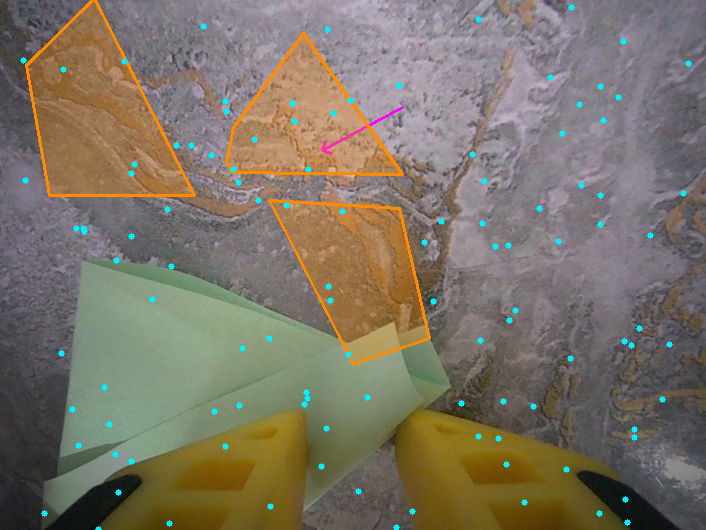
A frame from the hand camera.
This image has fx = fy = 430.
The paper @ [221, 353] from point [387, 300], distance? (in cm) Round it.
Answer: Roughly 4cm.
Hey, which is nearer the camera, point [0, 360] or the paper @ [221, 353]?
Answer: The paper @ [221, 353].
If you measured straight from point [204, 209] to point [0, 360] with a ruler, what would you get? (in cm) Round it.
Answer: Roughly 8cm.
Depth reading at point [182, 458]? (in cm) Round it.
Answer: Roughly 7cm.
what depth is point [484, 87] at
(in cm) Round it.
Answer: Roughly 8cm.
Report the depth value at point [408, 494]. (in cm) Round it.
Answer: Roughly 9cm.
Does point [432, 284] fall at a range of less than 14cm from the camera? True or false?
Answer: True.
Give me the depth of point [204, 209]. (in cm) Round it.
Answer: Roughly 9cm.
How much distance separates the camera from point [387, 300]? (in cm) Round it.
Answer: Roughly 9cm.
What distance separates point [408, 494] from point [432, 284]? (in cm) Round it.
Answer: Roughly 5cm.
